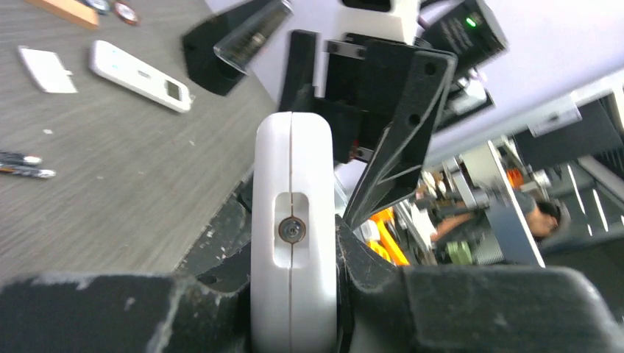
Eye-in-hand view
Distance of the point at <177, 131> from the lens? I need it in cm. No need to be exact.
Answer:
46 cm.
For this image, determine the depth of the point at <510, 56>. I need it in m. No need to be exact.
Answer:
0.70 m.
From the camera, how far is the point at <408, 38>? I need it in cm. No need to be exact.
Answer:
22 cm.
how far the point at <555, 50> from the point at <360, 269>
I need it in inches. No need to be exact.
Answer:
33 in.
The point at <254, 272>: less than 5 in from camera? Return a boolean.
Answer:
True
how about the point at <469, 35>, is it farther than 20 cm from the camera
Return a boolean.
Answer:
True
